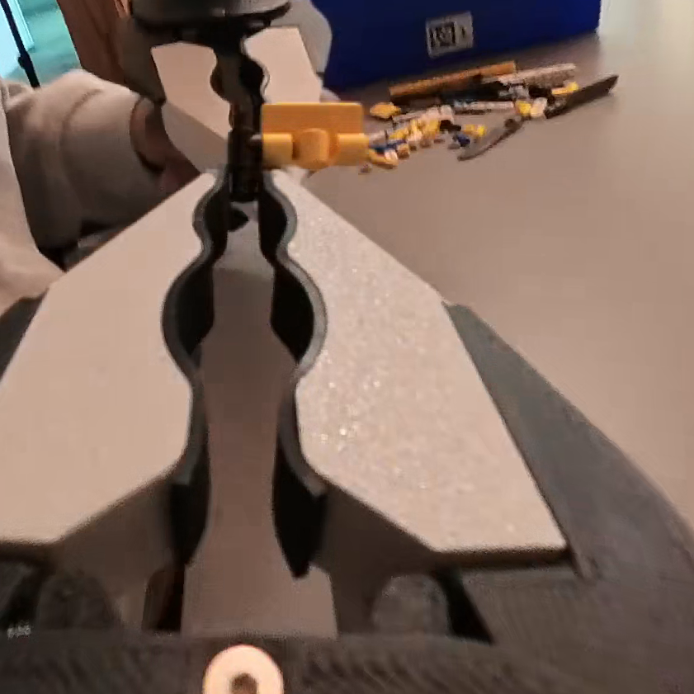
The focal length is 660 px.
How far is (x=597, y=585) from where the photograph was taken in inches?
2.75

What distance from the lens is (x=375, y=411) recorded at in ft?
0.268

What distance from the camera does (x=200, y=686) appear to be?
2.14 inches

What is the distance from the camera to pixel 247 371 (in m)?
0.305

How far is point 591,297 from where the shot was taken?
1.009 ft

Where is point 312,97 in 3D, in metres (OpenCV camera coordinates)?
(-0.014, -0.092, 0.232)

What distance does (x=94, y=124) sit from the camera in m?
0.351

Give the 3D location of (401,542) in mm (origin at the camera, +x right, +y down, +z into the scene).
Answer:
(4, 18, 71)

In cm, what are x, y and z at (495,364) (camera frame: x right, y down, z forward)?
(1.8, 0.1, 9.0)

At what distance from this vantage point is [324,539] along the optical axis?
78 millimetres

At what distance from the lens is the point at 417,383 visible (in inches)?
3.37

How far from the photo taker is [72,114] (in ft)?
1.163
